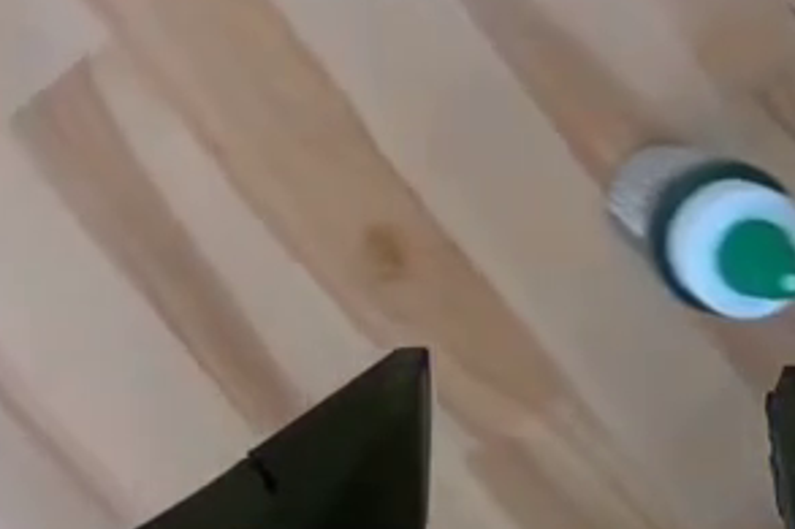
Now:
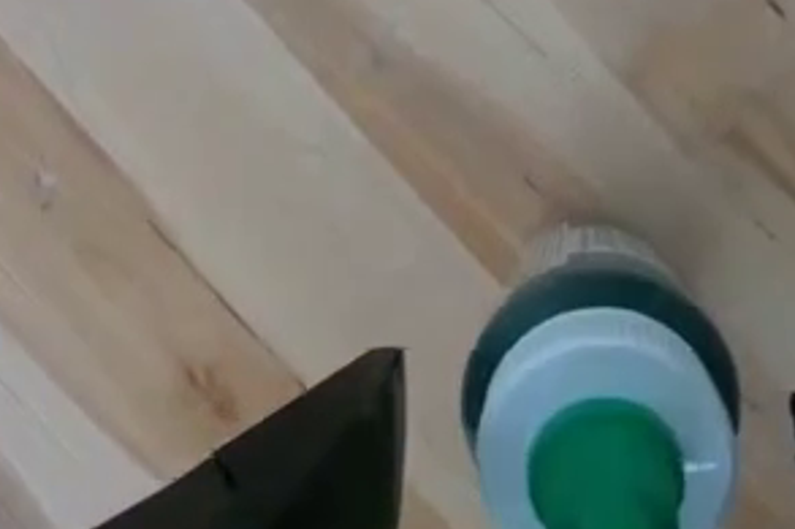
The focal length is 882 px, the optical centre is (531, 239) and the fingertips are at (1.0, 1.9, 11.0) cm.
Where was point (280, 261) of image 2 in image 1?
[448, 155]
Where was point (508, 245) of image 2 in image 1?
[609, 162]
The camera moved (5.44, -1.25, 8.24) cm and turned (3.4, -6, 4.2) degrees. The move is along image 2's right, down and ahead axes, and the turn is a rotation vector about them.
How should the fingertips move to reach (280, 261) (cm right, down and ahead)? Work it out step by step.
Same point in image 1: (448, 155)
Lens distortion: small
With the camera's turn undone = (448, 155) rotated by (-3.4, 6, -4.2) degrees = (537, 211)
Disparity in x = 537 - 280 = 257 px
Pixels from centre = 537 - 531 = 6 px
Depth = (focal length * move right - pixels from centre * move ahead) / disparity = (882 * 5.44 - 6 * 8.24) / 257 = (4798.08 - 49.44) / 257 = 4748.64 / 257 = 18.5 cm
Right of the camera = (x - centre x) * depth / focal length = (280 - 531) * 18.5 / 882 = -5.3 cm
Down from the camera = (y - centre y) * depth / focal length = (261 - 239) * 18.5 / 882 = 0.5 cm
Offset = (right, down, depth) - fingertips = (-5.3, 0.5, 18.5) - (1.0, 1.9, 11.0) = (-6.3, -1.4, 7.5) cm
Would the fingertips close on that exact spot? no
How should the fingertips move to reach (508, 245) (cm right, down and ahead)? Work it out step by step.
Same point in image 1: (609, 162)
Lens distortion: small
With the camera's turn undone = (609, 162) rotated by (-3.4, 6, -4.2) degrees = (699, 205)
Disparity in x = 699 - 508 = 191 px
Pixels from centre = 699 - 531 = 168 px
Depth = (focal length * move right - pixels from centre * move ahead) / disparity = (882 * 5.44 - 168 * 8.24) / 191 = (4798.08 - 1384.32) / 191 = 3413.76 / 191 = 17.9 cm
Right of the camera = (x - centre x) * depth / focal length = (508 - 531) * 17.9 / 882 = -0.5 cm
Down from the camera = (y - centre y) * depth / focal length = (245 - 239) * 17.9 / 882 = 0.1 cm
Offset = (right, down, depth) - fingertips = (-0.5, 0.1, 17.9) - (1.0, 1.9, 11.0) = (-1.5, -1.8, 6.9) cm
Would the fingertips close on that exact spot? no
